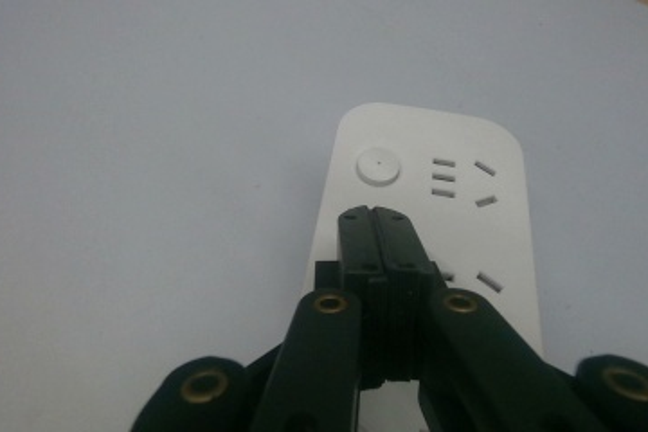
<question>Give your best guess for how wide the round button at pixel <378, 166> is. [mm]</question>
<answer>14 mm</answer>
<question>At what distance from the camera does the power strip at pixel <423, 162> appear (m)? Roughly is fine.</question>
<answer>0.13 m</answer>
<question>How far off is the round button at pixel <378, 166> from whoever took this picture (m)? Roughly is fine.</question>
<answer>0.13 m</answer>
